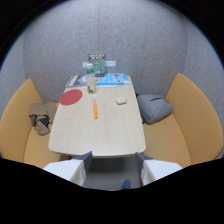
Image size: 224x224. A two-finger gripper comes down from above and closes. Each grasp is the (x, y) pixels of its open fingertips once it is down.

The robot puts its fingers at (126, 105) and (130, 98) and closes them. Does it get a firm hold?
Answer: No

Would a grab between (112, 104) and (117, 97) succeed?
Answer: No

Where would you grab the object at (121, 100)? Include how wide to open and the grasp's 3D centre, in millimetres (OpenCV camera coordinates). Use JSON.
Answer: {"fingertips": [[114, 102], [127, 100]], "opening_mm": 84, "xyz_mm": [52, -67, 516]}

